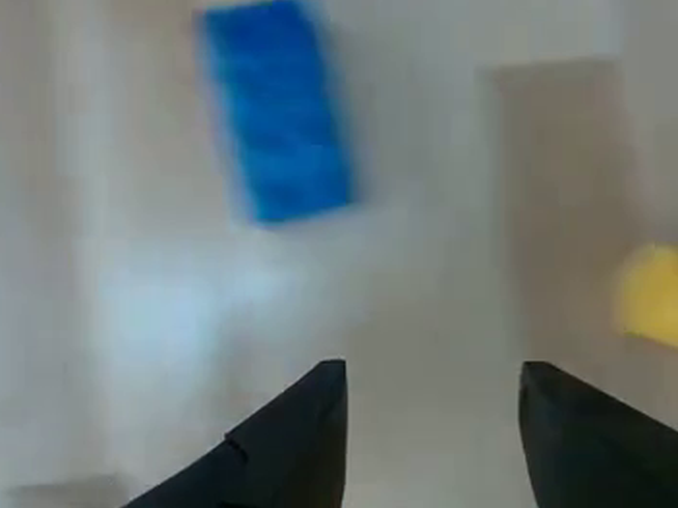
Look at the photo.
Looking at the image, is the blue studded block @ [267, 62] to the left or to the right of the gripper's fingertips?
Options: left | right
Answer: left
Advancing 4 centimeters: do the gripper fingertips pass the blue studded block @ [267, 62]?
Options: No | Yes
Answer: No
